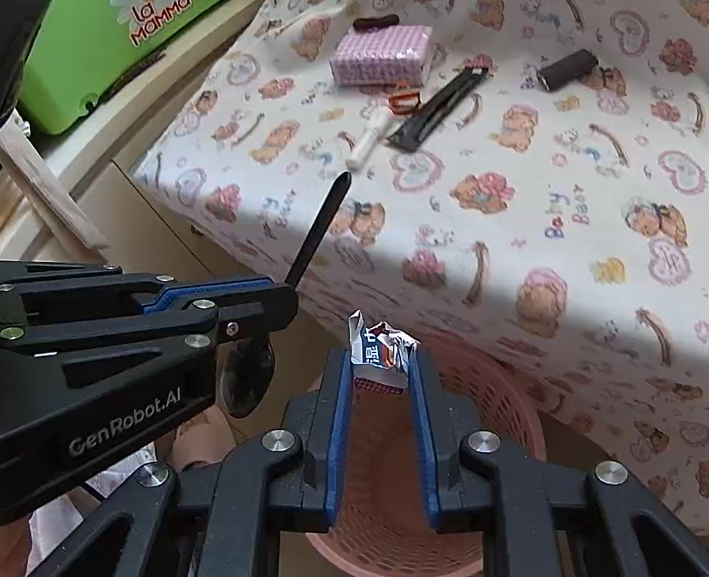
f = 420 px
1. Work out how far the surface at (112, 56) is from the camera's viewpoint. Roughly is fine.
Its depth is about 38 centimeters.
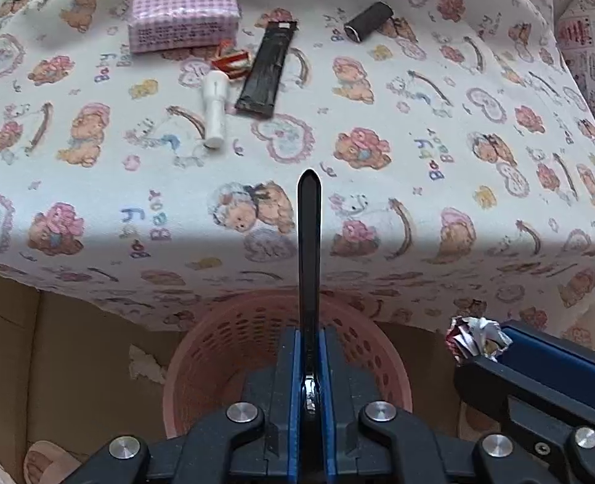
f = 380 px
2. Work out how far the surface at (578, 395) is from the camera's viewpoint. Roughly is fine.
Its depth is about 9 centimeters.
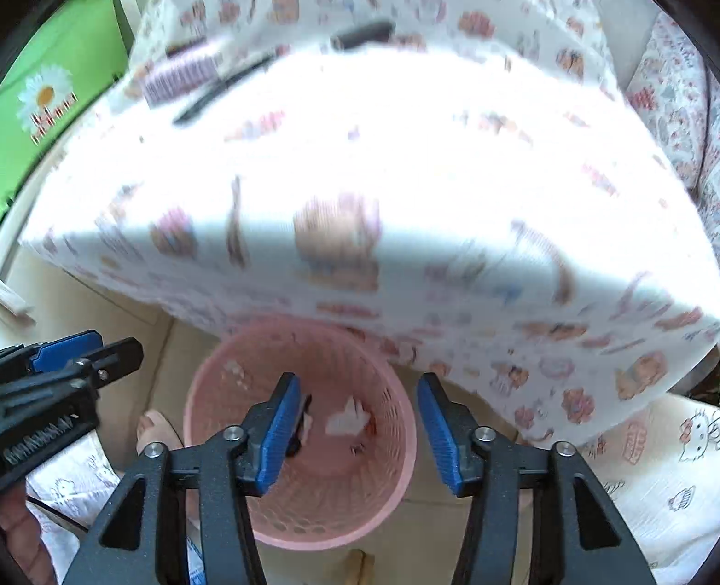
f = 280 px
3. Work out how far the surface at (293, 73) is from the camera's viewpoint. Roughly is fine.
Its depth is about 13 centimeters.
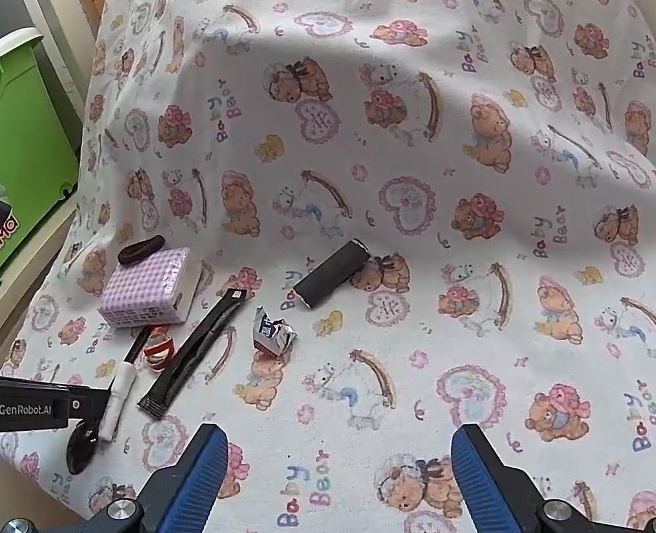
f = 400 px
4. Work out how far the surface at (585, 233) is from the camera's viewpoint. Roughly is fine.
Its depth is about 21 centimeters.
